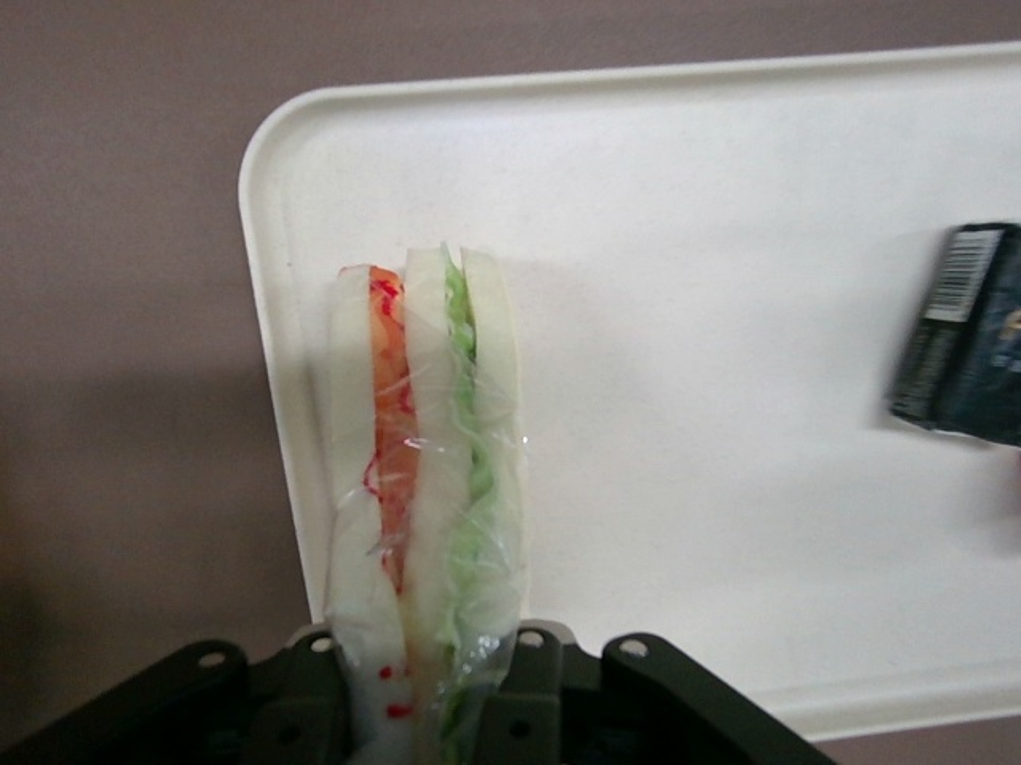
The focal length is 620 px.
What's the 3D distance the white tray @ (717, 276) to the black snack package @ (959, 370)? 0.09 m.
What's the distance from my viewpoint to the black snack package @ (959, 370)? 0.21 m.
